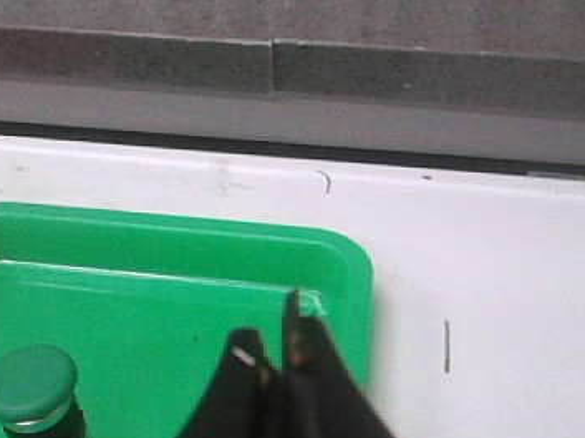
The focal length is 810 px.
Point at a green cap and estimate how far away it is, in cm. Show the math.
Position in the image: (27, 390)
Edges: (9, 427), (50, 345)
Size in pixels = sqrt((50 - 9)^2 + (427 - 345)^2) = 92 px
True size: about 3.6 cm
Depth = focal length * true size / size in pixels = 810 * 3.6 / 92 = 31.7 cm
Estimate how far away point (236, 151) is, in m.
0.620
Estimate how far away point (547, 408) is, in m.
0.408
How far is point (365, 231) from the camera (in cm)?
52.6
